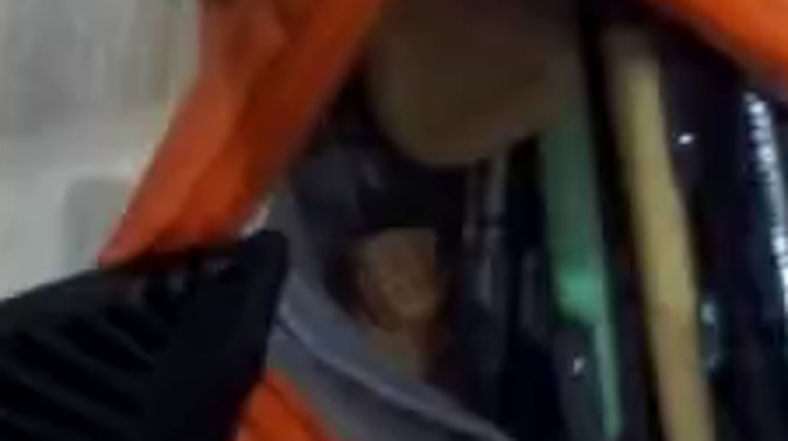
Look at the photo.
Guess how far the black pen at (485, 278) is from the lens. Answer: 23.3 centimetres.
